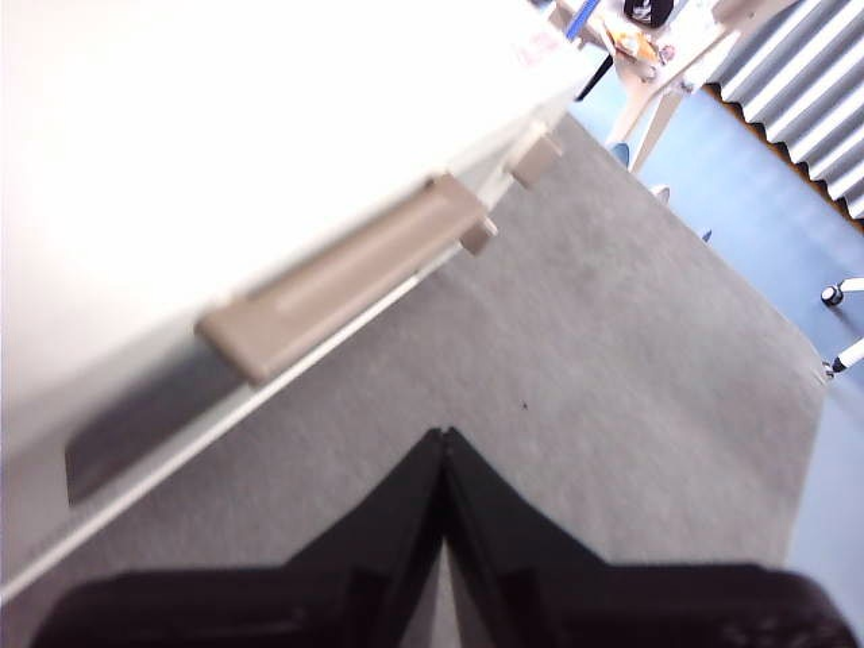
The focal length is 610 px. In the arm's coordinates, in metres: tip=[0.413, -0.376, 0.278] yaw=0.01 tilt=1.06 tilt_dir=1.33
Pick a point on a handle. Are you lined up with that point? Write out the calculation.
Handle: at (344, 277)
Spot straight below the gripper: below the image
Error right in the image ~ -0.013 m
Error up in the image ~ 0.096 m
Image right, in the arm's axes = (cos(yaw), sin(yaw)) = (cos(0.01), sin(0.01)) = (1.000, 0.010)
Image up, in the arm's axes = (-sin(yaw), cos(yaw)) = (-0.010, 1.000)
Move = error right * image right + error up * image up = -0.013 * (1.000, 0.010) + 0.096 * (-0.010, 1.000) = (-0.014, 0.096) m
New position = tip + move = (0.413, -0.376) + (-0.014, 0.096) = (0.399, -0.280) m
Length of the move = sqrt((-0.014)**2 + 0.096**2) = 0.097 m
Lined up (within 0.02 m)? 0.097 >= 0.02, so no
